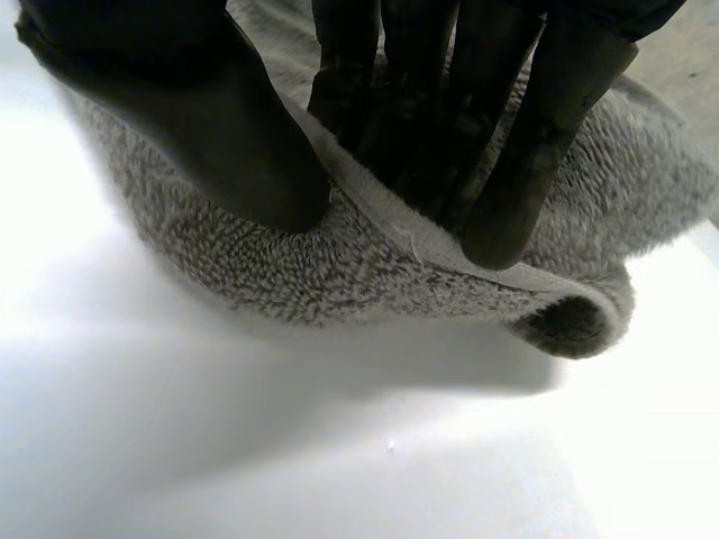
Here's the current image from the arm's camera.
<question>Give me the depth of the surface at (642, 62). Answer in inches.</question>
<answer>Roughly 26.0 in.</answer>
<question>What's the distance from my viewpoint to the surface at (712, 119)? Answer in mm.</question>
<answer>It's roughly 585 mm from the lens.</answer>
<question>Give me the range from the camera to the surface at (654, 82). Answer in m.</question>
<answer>Maybe 0.646 m.</answer>
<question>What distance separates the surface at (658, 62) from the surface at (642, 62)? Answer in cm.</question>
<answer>Around 2.4 cm.</answer>
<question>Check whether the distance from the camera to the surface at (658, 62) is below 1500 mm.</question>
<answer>yes</answer>
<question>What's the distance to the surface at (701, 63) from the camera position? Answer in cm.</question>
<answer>59.9 cm, roughly.</answer>
